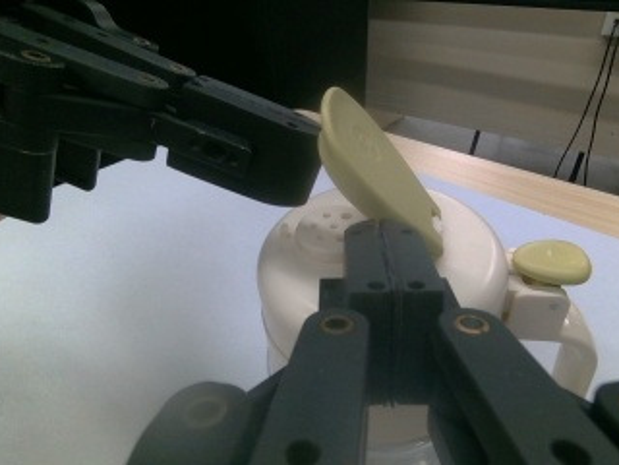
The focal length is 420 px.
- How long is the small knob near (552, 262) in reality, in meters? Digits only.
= 0.021
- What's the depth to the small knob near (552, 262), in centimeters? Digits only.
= 12.4
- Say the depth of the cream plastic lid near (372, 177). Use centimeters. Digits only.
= 10.4
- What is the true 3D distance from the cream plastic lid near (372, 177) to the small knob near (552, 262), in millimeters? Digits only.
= 63
